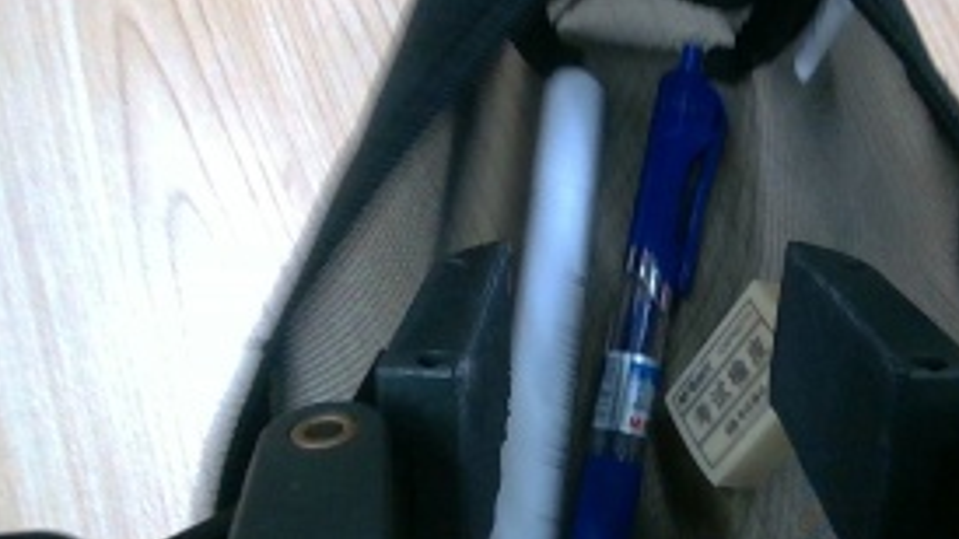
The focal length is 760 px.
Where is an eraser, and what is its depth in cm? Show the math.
Position in the image: (726, 383)
Opposite edges: (721, 318), (731, 483)
Apparent span = √((731 − 721)² + (483 − 318)²) = 165 px
Physical span ≈ 3.2 cm
Depth = focal length × physical span / apparent span = 760 × 3.2 / 165 = 14.7 cm
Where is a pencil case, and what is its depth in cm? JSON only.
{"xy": [390, 169], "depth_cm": 9.5}
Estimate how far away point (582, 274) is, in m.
0.16
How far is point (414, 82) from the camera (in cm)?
9.9
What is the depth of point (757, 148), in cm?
17.6
